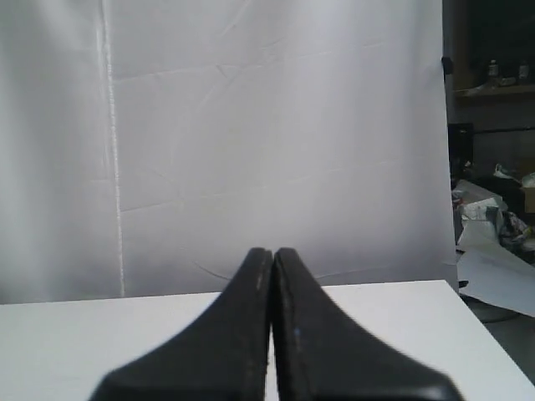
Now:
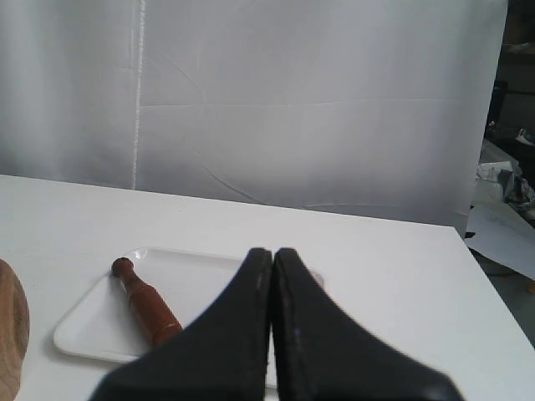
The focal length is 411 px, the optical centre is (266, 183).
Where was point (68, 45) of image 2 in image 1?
[46, 168]
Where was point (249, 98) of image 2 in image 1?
[224, 188]
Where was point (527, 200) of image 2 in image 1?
[520, 232]
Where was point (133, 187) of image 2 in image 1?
[122, 295]
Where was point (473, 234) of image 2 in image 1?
[466, 282]
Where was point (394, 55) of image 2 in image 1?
[351, 128]
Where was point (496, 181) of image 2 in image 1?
[485, 219]
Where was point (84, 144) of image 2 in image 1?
[68, 260]
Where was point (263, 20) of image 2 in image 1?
[225, 117]
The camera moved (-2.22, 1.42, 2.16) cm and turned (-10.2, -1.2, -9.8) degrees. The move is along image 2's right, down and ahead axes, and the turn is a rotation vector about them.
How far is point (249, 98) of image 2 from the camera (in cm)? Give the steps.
Same point in image 1: (224, 188)
Lens distortion: small
Corrected for the turn = (224, 188) rotated by (10.2, 1.2, 9.8) degrees = (238, 108)
Shift in x = 238 - 249 = -11 px
Pixels from centre = 238 - 266 = -28 px
Depth = (focal length · move right - pixels from centre · move ahead) / shift = (411 · (-2.22) - (-28) · 2.16) / (-11) = (-912.42 - (-60.48)) / (-11) = -851.94 / (-11) = 77.4 cm
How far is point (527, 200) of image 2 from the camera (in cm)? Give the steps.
Same point in image 1: (520, 232)
Lens distortion: small
Corrected for the turn = (520, 232) rotated by (10.2, 1.2, 9.8) degrees = (522, 202)
Shift in x = 522 - 527 = -5 px, too small to triangulate
Depth by eye ≈ 307.6 cm
